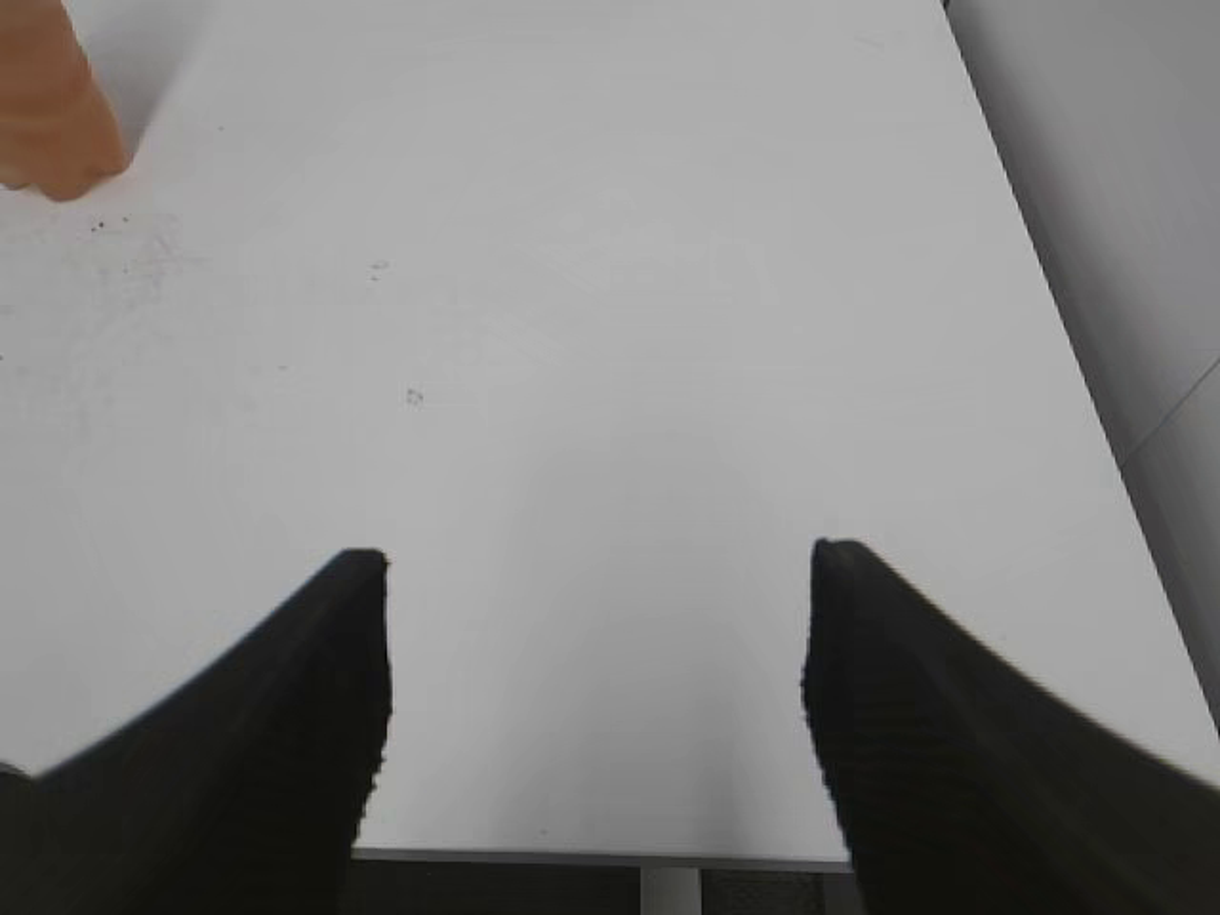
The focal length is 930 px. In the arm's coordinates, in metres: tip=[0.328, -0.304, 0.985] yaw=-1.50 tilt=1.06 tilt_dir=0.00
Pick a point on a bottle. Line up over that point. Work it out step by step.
Bottle: at (61, 142)
Spot straight below the gripper: (516, 913)
Error right in the image ≈ -0.229 m
Error up in the image ≈ 0.326 m
Image right, in the arm's axes = (cos(yaw), sin(yaw)) = (cos(-1.50), sin(-1.50)) = (0.071, -0.997)
Image up, in the arm's axes = (-sin(yaw), cos(yaw)) = (0.997, 0.071)
Move = error right × image right + error up × image up = -0.229 × (0.071, -0.997) + 0.326 × (0.997, 0.071) = (0.309, 0.251) m
New position = tip + move = (0.328, -0.304) + (0.309, 0.251) = (0.637, -0.053) m
Length of the move = √(0.309² + 0.251²) = 0.398 m
Lined up before the move (within 0.02 m)? 0.398 ≥ 0.02, so no
